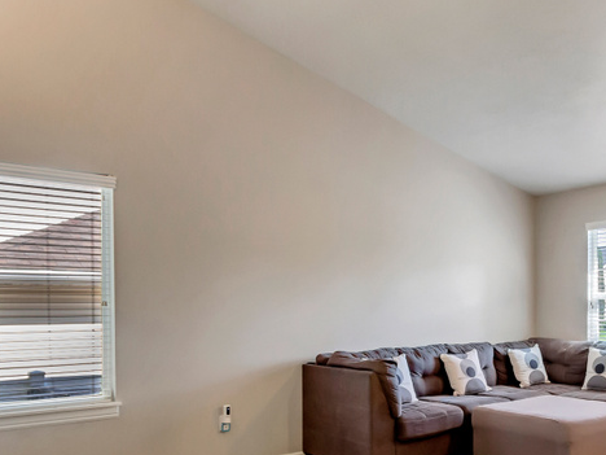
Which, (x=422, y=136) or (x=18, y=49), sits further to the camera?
(x=422, y=136)

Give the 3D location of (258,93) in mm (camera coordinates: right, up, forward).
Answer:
(-277, 933, 4760)

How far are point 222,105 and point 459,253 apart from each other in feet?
8.29

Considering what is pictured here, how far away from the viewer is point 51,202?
4092 millimetres

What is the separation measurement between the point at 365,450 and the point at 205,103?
8.47 ft

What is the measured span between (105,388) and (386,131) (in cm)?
294

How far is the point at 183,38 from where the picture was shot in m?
4.52

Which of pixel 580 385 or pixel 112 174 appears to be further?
pixel 580 385

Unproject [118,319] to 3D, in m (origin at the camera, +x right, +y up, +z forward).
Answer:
(-1.11, -0.59, 4.09)

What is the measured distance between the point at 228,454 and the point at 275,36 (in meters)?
2.93

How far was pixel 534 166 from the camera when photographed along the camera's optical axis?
564cm

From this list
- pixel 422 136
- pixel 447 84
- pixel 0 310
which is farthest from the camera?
pixel 422 136

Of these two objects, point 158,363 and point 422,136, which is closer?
point 158,363

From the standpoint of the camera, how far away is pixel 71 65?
4.16m

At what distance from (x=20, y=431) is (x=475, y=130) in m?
3.90

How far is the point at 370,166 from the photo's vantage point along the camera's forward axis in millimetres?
5238

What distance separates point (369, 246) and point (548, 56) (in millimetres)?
2046

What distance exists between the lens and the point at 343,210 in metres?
5.06

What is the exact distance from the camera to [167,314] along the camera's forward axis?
424cm

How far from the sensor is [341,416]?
4.26 metres

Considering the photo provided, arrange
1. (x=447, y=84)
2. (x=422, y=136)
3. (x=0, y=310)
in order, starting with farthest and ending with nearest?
(x=422, y=136)
(x=447, y=84)
(x=0, y=310)

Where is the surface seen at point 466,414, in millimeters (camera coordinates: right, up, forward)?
(1225, -1394, 4408)

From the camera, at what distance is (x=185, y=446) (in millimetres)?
4201
